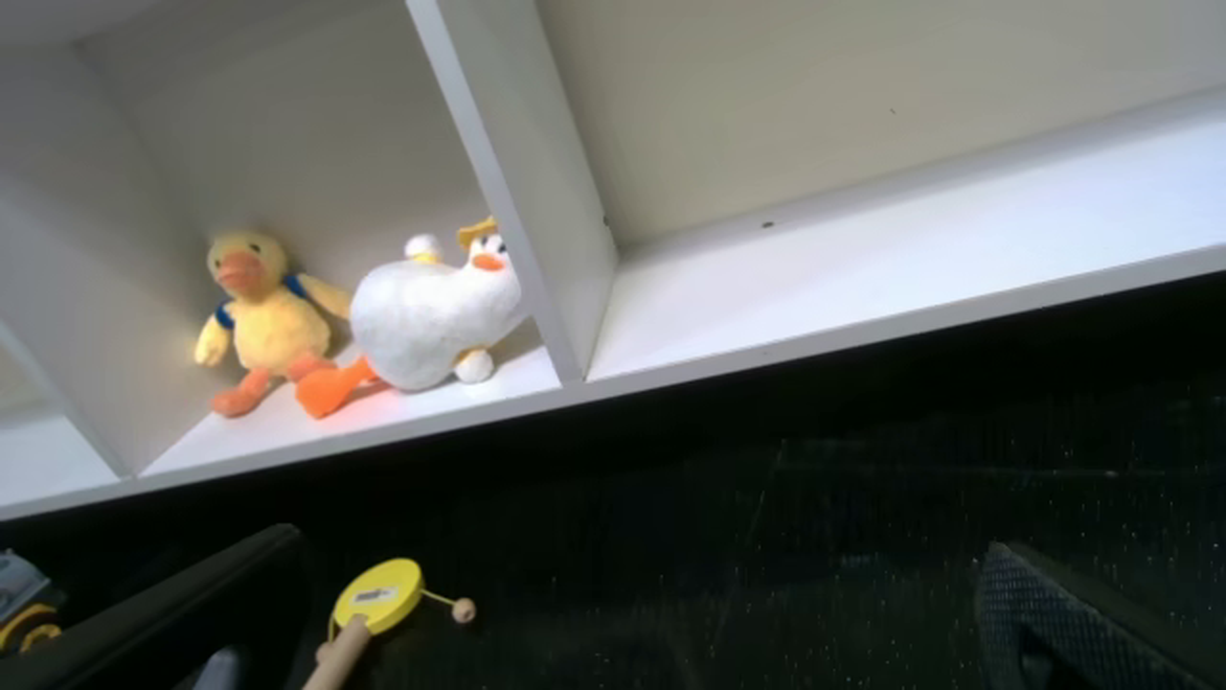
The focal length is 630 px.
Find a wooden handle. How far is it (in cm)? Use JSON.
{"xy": [341, 654], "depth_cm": 31.4}
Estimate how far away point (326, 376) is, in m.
0.39
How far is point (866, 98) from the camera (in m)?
0.43
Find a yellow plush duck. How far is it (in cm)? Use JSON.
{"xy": [274, 322], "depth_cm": 44.6}
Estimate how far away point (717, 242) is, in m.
0.44
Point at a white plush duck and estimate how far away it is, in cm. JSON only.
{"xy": [431, 309], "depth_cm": 34.3}
